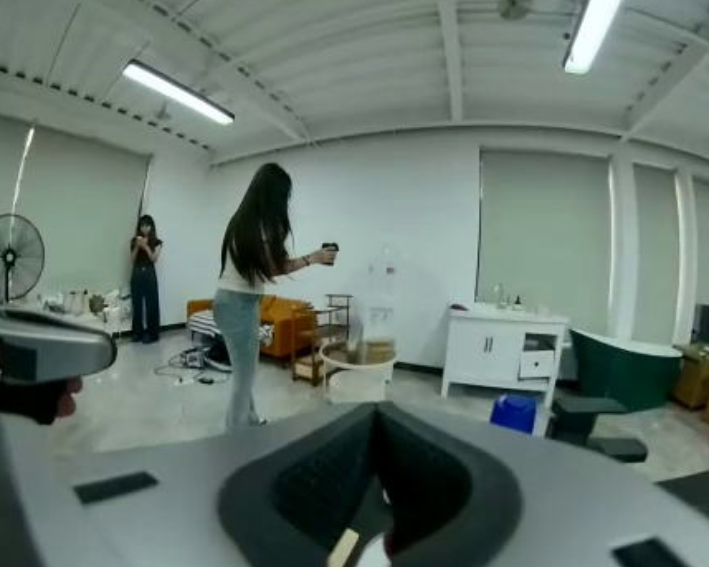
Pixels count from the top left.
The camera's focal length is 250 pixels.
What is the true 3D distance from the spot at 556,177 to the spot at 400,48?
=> ~2.11 meters
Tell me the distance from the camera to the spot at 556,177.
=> ~2.15 meters
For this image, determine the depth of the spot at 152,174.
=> ~3.07 meters
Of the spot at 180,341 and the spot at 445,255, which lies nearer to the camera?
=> The spot at 445,255
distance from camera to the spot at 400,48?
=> ~1.59 meters
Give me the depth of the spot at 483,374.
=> ~1.99 meters
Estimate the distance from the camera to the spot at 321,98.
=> ~2.41 meters
